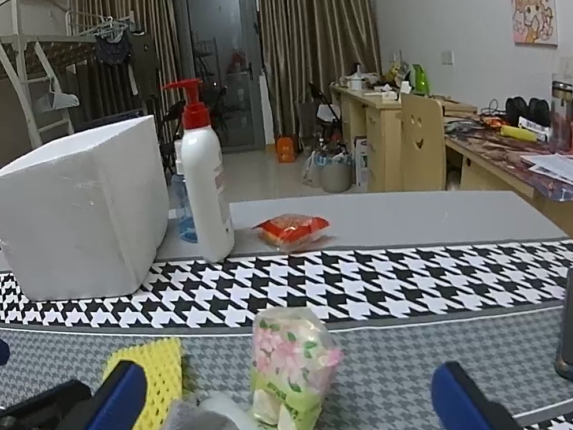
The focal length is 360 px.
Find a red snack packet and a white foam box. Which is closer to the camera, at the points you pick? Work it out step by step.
Red snack packet: at (288, 233), depth ≈ 38.7 cm
White foam box: at (77, 210), depth ≈ 28.9 cm
Comparison: 28.9 < 38.7
Closer: white foam box
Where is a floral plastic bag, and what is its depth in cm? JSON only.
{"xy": [295, 355], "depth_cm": 18.0}
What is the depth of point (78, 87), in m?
3.172
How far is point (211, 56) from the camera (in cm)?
332.4
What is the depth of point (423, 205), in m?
0.474
